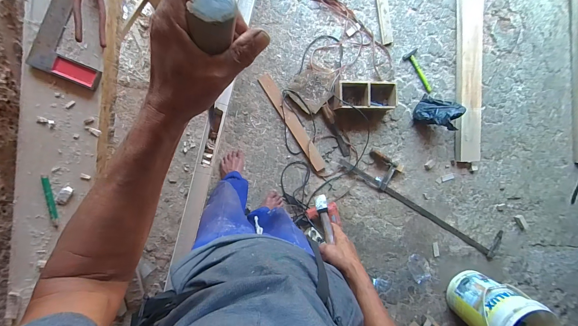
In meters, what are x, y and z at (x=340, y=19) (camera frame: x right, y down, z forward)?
(0.250, -0.700, 1.288)

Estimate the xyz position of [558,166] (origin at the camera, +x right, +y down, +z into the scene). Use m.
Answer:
(1.584, 0.021, 1.547)

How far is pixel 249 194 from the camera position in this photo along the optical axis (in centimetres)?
128.4

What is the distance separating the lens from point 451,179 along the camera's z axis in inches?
55.87

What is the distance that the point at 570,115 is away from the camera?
150.1 centimetres

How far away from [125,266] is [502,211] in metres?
1.864

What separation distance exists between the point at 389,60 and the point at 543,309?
4.478ft

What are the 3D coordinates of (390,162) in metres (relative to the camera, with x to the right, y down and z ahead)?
(0.528, -0.003, 1.368)

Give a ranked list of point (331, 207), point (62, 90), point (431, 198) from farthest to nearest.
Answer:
point (431, 198) > point (331, 207) > point (62, 90)

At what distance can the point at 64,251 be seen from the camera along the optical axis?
0.259m

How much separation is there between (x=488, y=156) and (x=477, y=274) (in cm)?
65.4

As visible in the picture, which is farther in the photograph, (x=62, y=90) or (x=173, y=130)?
(x=62, y=90)

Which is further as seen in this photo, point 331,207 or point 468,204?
point 468,204

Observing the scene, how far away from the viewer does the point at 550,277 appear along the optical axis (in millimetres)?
1607

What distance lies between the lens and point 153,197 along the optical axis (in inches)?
11.57

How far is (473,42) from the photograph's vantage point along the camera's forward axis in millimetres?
1349

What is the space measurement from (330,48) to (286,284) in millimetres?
1202

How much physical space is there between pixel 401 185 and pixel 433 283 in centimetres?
59.5

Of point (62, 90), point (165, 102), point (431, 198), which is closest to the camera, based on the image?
point (165, 102)

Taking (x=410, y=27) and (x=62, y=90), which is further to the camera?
(x=410, y=27)

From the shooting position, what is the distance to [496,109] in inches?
57.07

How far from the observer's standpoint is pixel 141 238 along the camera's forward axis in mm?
301

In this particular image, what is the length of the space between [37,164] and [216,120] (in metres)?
0.362
